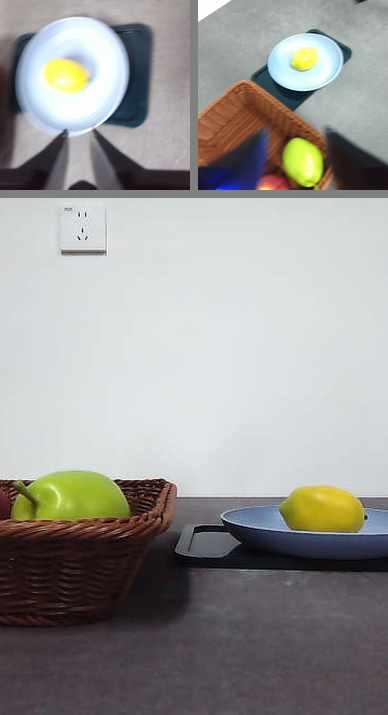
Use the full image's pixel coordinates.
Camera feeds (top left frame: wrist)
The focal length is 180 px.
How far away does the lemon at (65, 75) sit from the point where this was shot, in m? 0.267 m, roughly.
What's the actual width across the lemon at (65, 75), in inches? 1.9 in
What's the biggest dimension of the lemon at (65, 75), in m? Best guess, 0.070 m.
